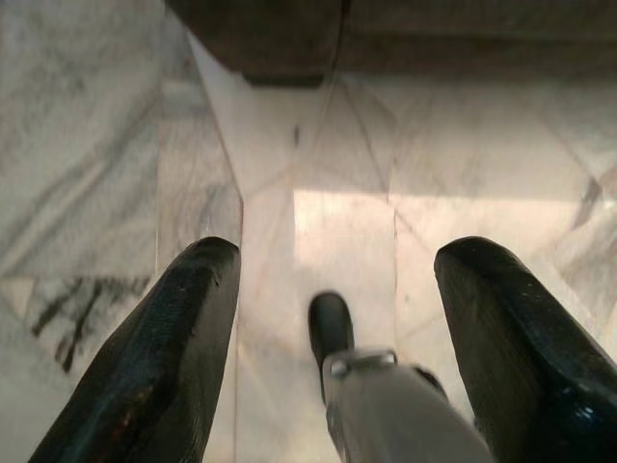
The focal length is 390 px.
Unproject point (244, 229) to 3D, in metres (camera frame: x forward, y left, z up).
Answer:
(0.672, 0.115, -0.001)

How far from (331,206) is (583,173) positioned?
1.522ft

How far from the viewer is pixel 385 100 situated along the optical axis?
70.6cm

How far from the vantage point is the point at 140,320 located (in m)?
0.06

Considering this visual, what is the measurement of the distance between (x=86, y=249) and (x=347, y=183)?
0.47 meters

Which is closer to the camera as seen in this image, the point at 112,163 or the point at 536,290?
the point at 536,290

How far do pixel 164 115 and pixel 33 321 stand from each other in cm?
42.1

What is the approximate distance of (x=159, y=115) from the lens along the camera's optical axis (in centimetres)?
69.5

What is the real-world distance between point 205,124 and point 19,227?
368 millimetres

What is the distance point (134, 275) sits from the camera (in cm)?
66.3

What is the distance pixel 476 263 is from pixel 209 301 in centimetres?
5.7

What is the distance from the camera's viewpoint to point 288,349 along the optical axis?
650 millimetres

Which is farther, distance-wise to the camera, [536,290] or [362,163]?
[362,163]

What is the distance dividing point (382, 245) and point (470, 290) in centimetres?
59.4

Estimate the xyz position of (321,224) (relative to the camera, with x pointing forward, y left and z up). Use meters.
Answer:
(0.674, -0.018, 0.008)

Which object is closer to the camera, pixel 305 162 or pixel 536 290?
pixel 536 290

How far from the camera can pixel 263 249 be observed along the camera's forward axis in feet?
2.19

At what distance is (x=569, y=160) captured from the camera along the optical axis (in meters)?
0.70

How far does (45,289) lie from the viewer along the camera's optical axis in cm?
66.3

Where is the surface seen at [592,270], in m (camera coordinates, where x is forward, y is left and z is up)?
(0.666, -0.485, -0.073)

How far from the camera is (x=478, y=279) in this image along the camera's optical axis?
0.261 ft
